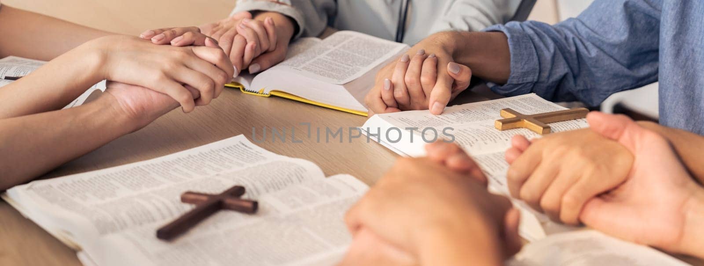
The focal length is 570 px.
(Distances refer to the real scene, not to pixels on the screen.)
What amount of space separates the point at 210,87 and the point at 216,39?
38 cm

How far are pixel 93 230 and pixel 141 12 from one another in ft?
6.17

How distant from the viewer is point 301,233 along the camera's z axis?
0.58m

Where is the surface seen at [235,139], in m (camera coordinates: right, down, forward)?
(-0.17, 0.01, 0.85)

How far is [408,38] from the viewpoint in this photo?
181 cm

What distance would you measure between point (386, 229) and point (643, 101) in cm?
141

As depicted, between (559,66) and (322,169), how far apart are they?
70 cm

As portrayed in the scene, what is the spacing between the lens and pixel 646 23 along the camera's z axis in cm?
123

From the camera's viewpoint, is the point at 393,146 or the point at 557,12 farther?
the point at 557,12

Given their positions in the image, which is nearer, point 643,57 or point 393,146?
point 393,146

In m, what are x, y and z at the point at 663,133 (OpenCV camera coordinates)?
(0.35, 0.00, 0.65)

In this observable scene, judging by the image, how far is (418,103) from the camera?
40.0 inches

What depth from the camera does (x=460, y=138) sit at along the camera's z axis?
854mm

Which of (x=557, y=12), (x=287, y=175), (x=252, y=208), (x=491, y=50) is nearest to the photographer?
(x=252, y=208)

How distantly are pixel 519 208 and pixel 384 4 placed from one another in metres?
1.22

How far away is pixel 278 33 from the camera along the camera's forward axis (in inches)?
52.6

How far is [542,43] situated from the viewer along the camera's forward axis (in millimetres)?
1239

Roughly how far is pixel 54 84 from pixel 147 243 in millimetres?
435

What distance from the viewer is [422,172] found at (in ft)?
1.42

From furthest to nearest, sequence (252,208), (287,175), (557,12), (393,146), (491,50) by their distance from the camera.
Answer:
(557,12) > (491,50) > (393,146) > (287,175) > (252,208)

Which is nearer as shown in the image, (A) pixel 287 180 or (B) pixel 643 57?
(A) pixel 287 180

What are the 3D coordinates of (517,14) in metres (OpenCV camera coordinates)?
(0.48, -0.34, 1.65)

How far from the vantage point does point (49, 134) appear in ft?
2.54
